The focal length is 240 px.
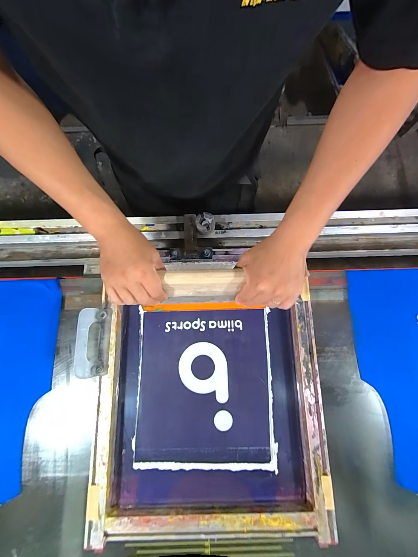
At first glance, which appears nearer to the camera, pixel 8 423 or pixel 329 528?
pixel 329 528

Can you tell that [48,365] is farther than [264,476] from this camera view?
Yes

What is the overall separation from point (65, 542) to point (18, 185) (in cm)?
199.0

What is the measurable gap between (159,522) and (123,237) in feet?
1.481

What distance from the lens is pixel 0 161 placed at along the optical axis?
5.067 feet

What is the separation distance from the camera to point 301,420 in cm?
43.0

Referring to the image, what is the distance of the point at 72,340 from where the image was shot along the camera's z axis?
0.466 m

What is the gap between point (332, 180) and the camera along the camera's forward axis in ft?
1.000

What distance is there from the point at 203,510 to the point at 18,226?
2.083 feet

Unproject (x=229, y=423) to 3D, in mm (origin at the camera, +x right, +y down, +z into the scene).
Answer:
(37, 263, 426)

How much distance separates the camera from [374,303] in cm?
64.1

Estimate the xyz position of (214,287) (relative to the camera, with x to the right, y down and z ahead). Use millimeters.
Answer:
(8, 15, 391)

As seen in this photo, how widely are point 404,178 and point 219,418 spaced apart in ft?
5.987

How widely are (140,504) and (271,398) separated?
0.285 m

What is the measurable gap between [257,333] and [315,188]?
27.3 centimetres

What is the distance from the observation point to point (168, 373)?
17.47 inches

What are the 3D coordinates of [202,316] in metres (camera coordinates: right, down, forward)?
(-0.014, 0.077, 0.471)

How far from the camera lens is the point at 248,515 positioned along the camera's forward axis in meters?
0.376

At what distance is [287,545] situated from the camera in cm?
39.2

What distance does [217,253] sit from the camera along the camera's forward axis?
477 millimetres
